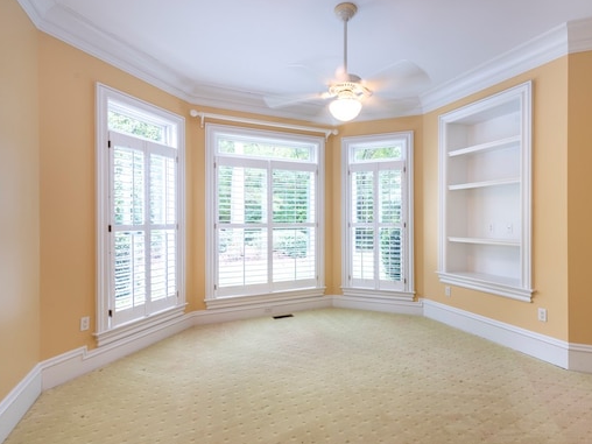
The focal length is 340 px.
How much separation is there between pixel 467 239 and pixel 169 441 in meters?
3.39

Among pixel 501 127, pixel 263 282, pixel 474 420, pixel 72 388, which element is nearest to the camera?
pixel 474 420

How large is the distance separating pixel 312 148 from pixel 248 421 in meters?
3.66

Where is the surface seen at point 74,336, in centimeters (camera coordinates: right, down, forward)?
(-181, 94, 297)

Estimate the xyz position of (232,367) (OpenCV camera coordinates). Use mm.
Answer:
(-553, 1297, 3081)

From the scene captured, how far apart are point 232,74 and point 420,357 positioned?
3560mm

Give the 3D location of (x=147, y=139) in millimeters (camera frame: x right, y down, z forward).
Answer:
(-1544, -868, 3743)

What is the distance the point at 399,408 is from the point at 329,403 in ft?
1.59

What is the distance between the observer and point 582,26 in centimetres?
262

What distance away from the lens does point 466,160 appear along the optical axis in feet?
13.7

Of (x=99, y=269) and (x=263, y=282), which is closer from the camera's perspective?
(x=99, y=269)

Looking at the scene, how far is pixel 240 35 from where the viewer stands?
3.08 m

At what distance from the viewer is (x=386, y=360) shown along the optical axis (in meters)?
3.08

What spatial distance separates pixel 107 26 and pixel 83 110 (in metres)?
0.73

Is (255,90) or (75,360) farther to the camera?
(255,90)

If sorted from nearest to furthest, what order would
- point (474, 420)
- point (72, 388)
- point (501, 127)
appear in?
point (474, 420)
point (72, 388)
point (501, 127)

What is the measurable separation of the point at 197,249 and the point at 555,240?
3.81m

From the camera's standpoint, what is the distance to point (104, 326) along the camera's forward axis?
10.4ft

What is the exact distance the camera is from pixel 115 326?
129 inches

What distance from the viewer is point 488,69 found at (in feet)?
11.2

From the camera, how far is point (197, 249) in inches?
170

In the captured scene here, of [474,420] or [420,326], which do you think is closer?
[474,420]

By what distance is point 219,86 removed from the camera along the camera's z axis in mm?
4241
